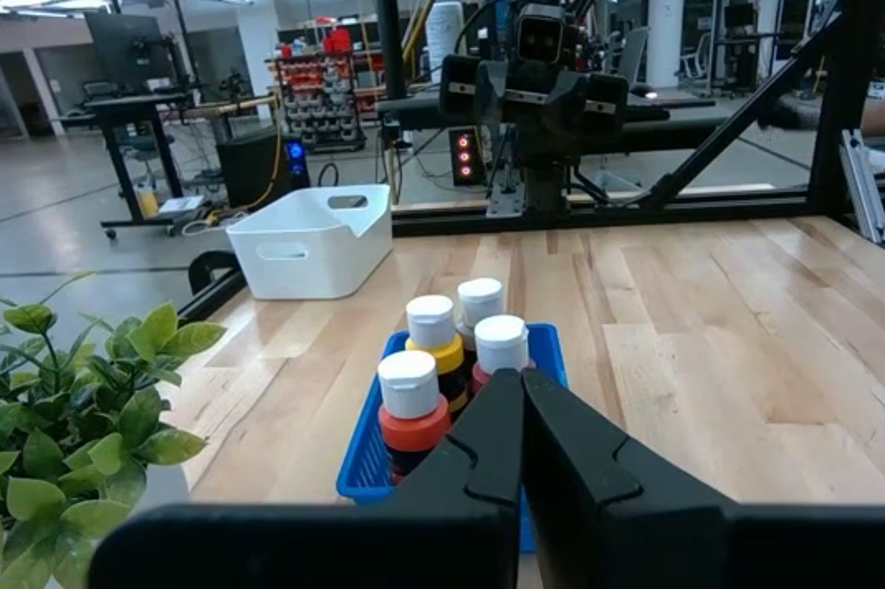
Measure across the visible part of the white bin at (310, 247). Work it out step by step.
Real span ≈ 18.6 cm
Edge pixels: (235, 250), (390, 237)
Apparent span = √((390 - 235)² + (250 - 237)²) = 156 px
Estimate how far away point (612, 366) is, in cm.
41.6
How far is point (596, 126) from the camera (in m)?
0.552
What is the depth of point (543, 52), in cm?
54.3
